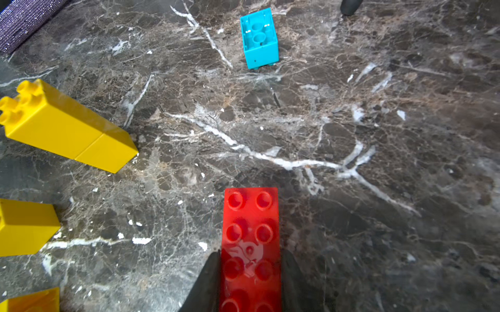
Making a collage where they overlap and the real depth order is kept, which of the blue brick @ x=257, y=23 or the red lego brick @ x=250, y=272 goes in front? the red lego brick
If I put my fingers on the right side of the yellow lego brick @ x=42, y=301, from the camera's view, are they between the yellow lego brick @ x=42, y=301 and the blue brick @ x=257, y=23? yes
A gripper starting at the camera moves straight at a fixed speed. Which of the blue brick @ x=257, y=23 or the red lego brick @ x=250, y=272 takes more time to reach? the blue brick
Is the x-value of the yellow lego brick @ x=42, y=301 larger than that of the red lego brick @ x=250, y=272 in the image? no
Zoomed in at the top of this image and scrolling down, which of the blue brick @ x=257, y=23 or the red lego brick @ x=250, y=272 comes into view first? the blue brick
